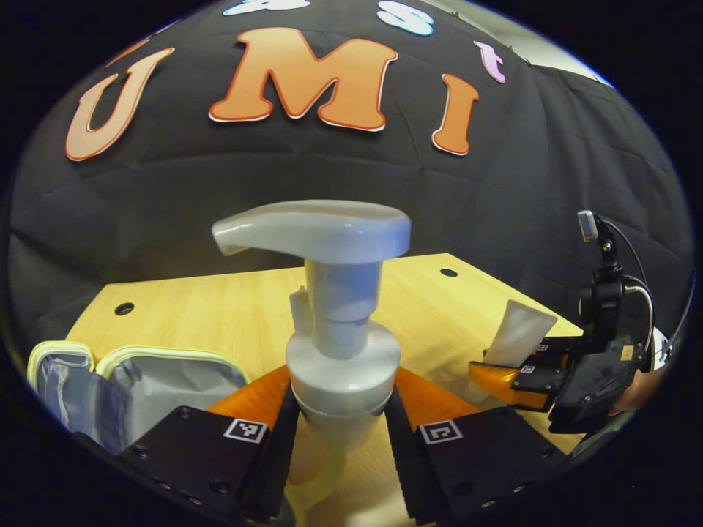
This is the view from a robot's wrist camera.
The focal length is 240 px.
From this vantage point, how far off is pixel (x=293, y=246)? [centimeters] 6.3 centimeters or so.
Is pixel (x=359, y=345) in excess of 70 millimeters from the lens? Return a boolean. true
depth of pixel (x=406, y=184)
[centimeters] Somewhere near 60.2 centimeters.
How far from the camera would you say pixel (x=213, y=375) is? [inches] Around 9.1 inches.
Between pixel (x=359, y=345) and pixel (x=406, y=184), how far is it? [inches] I get 23.9 inches.
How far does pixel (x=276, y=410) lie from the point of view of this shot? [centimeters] 8.2 centimeters.
